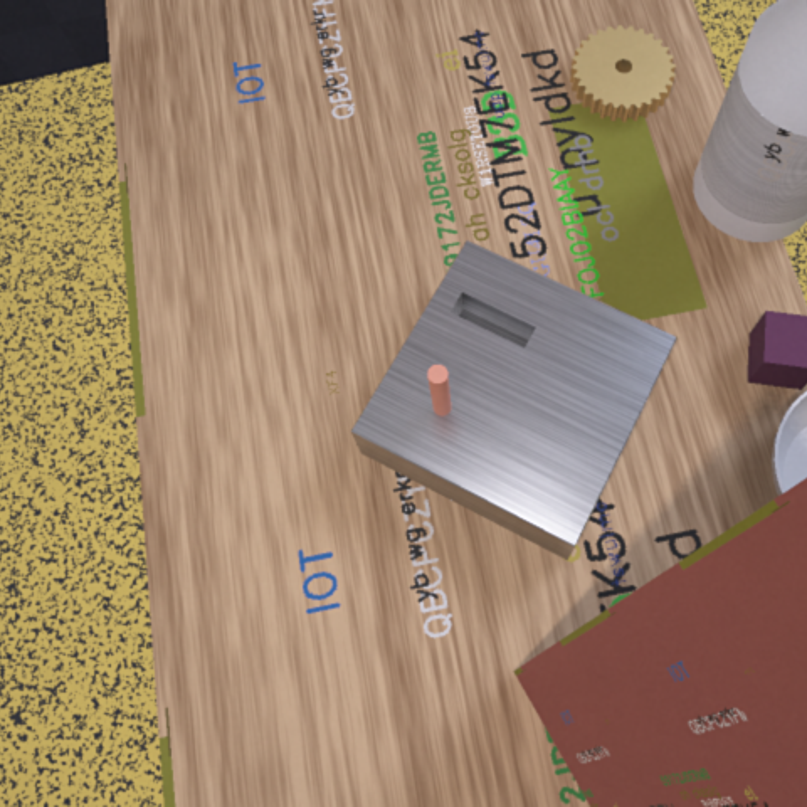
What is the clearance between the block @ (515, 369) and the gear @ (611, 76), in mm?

100

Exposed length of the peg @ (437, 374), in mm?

33

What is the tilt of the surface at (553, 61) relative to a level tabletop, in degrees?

0

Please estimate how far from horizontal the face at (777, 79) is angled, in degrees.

60

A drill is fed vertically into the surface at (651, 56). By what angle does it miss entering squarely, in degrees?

0

